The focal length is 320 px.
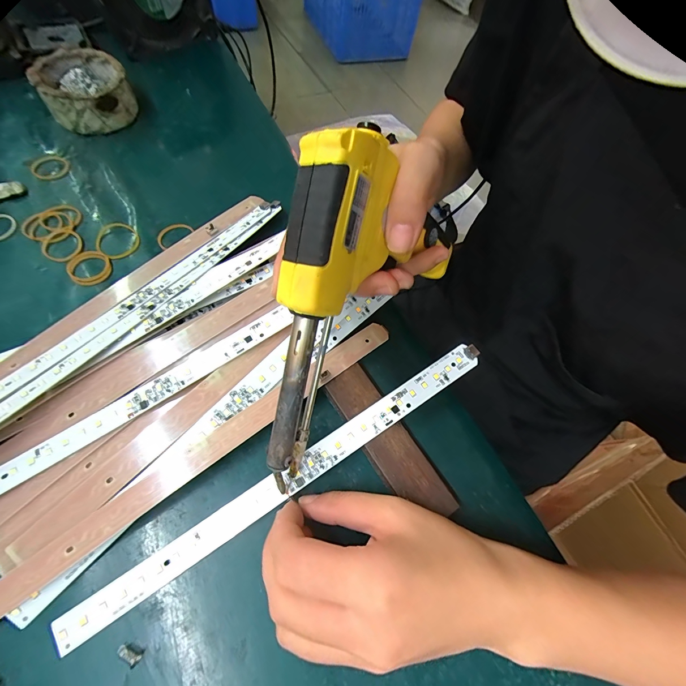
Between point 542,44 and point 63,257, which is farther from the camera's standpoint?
point 63,257

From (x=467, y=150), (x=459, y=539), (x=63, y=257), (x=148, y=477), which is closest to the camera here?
(x=459, y=539)

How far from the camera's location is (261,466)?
8.32 inches

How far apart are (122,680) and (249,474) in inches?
4.34

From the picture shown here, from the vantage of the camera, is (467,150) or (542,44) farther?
(467,150)

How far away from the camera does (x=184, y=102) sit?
1.276 ft

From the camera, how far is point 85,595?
176 millimetres

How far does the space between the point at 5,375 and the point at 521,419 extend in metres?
0.450

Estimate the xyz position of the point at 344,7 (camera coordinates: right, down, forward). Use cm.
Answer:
(1.2, -197.8, 190.9)

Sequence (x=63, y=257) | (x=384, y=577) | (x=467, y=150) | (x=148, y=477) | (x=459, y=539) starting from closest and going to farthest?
(x=384, y=577), (x=459, y=539), (x=148, y=477), (x=63, y=257), (x=467, y=150)

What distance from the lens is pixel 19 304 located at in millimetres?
248

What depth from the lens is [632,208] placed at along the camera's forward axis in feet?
0.568

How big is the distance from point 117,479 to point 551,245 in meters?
0.308

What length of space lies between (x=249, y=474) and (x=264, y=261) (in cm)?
15.3

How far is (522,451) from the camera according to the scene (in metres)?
0.371

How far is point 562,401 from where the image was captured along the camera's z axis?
1.015 feet

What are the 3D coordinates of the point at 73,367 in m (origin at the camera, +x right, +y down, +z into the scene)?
(-0.176, 0.016, 0.212)

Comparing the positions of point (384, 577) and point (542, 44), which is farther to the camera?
point (542, 44)

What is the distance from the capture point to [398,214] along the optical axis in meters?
0.164

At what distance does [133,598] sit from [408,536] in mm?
153

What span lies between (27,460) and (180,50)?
0.503 meters

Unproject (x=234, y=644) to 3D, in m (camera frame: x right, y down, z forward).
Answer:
(-0.058, 0.161, 0.173)

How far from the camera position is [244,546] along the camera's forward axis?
0.192 metres
